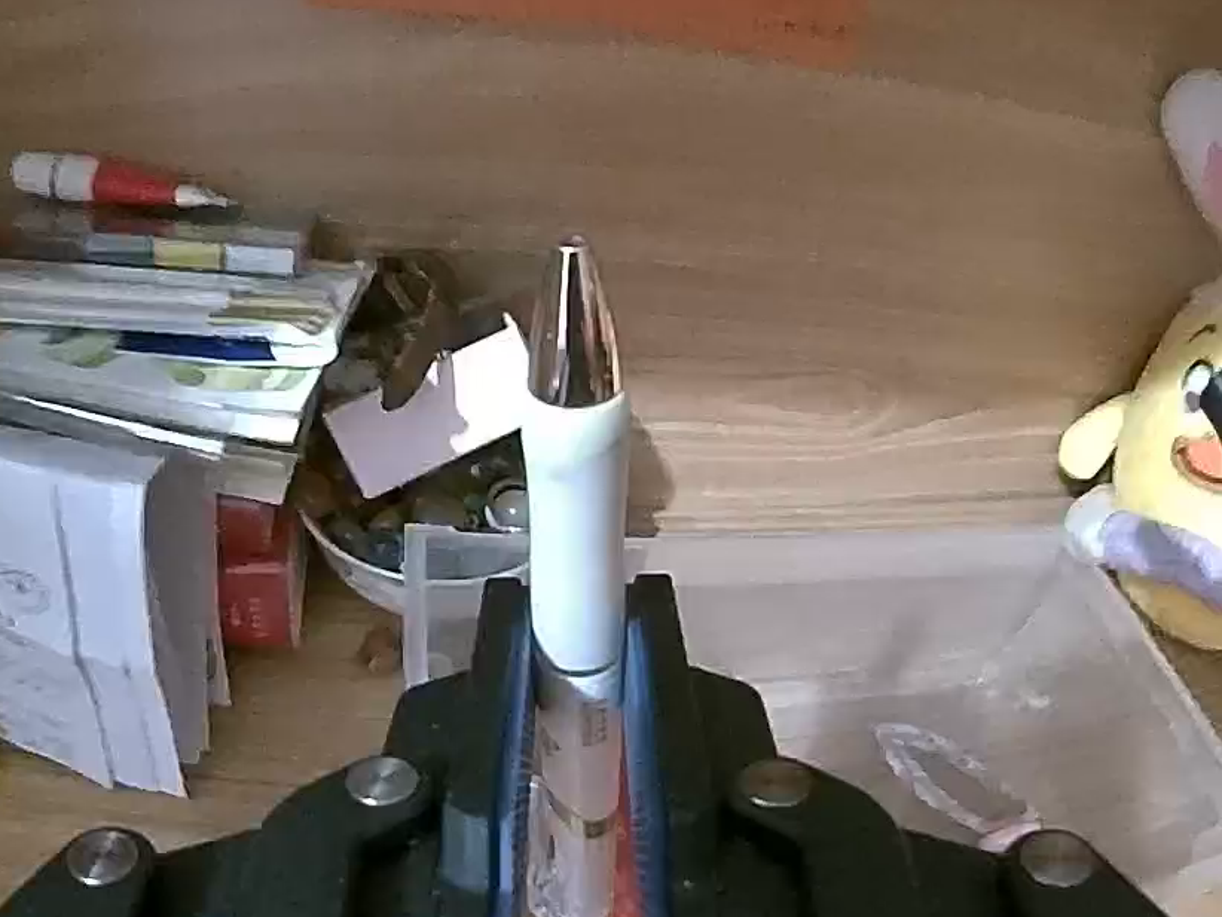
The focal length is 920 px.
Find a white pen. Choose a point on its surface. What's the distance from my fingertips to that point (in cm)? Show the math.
Where the fingertips would meet: at (579, 612), depth ≈ 13.1 cm
White pen: at (579, 416), depth ≈ 9.4 cm
Ahead = object depth - fingertip depth = 9.4 - 13.1 = -3.7 cm
Right of the fingertips ≈ 0.0 cm
Down from the fingertips ≈ -3.0 cm
Distance = √(ahead² + right² + down²) = √((-3.7)² + 0.0² + (-3.0)²) = 4.8 cm
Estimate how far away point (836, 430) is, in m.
0.427
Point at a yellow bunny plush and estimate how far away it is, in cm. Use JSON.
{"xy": [1164, 525], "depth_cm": 34.5}
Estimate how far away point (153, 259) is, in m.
0.282
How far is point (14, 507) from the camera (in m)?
0.195
